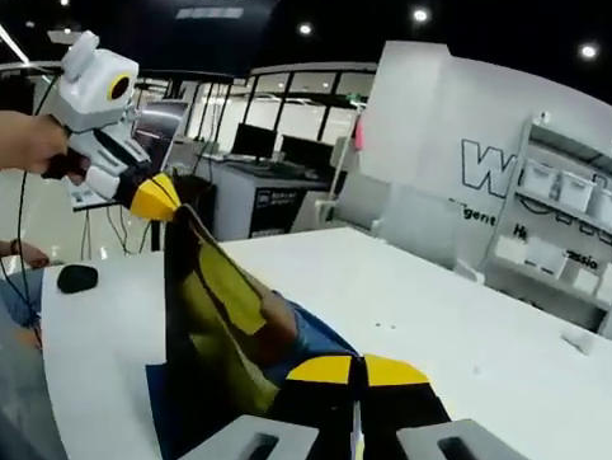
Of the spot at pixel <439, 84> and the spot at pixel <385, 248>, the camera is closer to the spot at pixel <385, 248>.
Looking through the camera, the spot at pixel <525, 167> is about 1.64m away.
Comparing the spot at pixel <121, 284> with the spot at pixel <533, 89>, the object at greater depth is the spot at pixel <533, 89>.
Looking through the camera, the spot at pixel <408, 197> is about 1.68m away.
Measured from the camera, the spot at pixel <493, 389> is 0.34m away.
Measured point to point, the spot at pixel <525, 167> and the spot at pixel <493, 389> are 2.12m apart.
